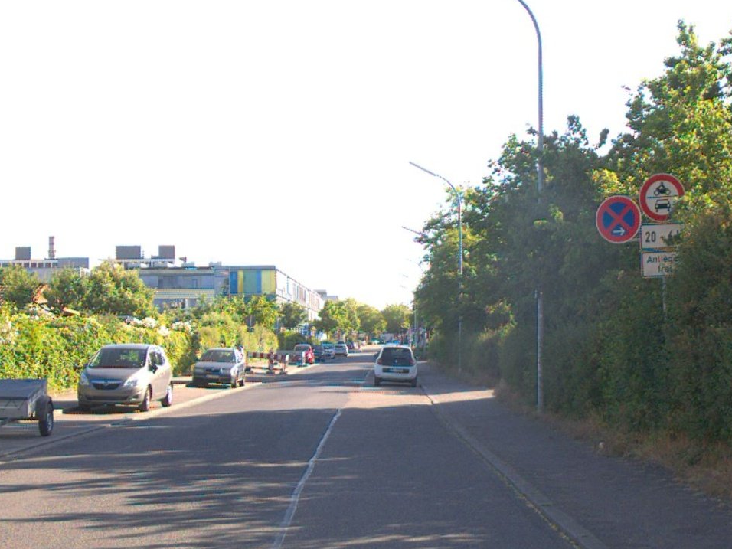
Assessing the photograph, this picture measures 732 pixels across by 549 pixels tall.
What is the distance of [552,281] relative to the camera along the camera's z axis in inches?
1052

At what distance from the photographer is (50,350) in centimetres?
3520

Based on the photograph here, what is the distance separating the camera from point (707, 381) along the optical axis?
13274 millimetres

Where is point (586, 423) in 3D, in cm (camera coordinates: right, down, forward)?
(350, 226, 1958)

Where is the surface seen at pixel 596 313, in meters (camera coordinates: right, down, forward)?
(4.08, 0.66, 21.95)

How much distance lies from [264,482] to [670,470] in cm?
447

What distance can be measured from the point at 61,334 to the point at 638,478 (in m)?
26.7

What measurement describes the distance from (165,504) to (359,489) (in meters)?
2.08

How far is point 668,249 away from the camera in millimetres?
15995

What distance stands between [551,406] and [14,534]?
608 inches

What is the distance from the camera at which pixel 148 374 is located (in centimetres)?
3027

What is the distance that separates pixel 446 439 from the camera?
1897 cm

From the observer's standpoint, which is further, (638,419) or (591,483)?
(638,419)

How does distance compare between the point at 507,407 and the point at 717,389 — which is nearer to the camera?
the point at 717,389

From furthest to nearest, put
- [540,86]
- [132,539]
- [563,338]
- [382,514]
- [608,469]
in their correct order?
1. [540,86]
2. [563,338]
3. [608,469]
4. [382,514]
5. [132,539]

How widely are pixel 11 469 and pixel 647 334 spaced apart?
329 inches

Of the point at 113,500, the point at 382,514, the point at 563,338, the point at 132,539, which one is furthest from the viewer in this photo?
the point at 563,338

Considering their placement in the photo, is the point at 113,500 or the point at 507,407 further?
the point at 507,407

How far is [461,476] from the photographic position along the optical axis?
13.9 metres

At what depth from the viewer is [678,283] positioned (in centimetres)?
1467

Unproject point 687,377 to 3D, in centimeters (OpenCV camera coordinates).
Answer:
(357, 109, 1374)

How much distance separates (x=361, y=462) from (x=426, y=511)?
180 inches

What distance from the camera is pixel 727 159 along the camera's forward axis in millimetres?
18126
